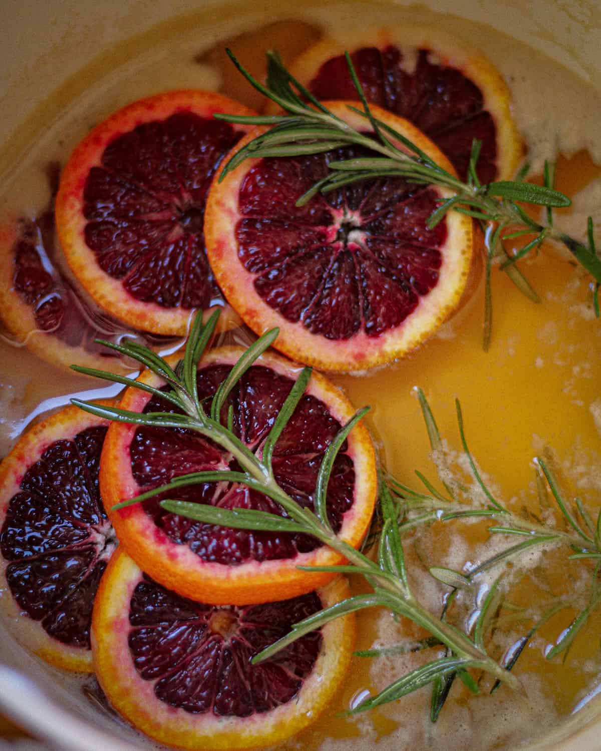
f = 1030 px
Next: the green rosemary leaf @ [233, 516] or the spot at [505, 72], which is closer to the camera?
green rosemary leaf @ [233, 516]
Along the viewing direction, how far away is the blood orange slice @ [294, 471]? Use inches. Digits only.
10.6
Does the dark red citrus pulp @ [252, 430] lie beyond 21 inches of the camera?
No
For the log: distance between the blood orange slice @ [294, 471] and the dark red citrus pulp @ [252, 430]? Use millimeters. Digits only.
15
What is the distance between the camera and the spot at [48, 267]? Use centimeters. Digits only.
30.6
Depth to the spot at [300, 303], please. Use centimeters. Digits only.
28.6
